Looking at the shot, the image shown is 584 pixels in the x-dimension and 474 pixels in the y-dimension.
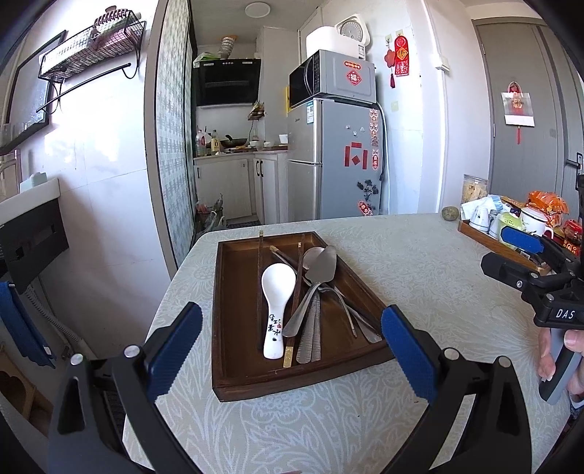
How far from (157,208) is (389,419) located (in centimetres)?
77.7

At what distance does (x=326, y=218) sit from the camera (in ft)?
3.536

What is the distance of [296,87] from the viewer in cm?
101.9

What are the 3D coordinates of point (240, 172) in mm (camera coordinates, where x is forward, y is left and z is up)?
(2113, 488, 684)

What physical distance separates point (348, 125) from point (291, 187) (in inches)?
20.00

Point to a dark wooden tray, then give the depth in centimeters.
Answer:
[234, 379], 14.0 centimeters

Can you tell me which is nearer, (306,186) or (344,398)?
(344,398)

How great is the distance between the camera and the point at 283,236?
15.85 inches

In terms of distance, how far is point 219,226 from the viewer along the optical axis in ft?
5.844

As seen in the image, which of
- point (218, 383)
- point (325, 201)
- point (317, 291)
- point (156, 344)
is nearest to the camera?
point (156, 344)

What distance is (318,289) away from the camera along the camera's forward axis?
0.258 metres

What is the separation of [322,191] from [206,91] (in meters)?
2.106

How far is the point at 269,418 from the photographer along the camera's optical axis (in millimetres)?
133

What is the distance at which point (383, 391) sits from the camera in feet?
0.486

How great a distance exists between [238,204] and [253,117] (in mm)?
982

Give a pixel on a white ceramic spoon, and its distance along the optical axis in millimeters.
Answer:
(275, 303), 241 millimeters

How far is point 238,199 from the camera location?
2.217 metres

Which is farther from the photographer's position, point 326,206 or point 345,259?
point 326,206

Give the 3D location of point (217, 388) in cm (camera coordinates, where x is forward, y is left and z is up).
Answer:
(13.4, 5.4, -10.9)
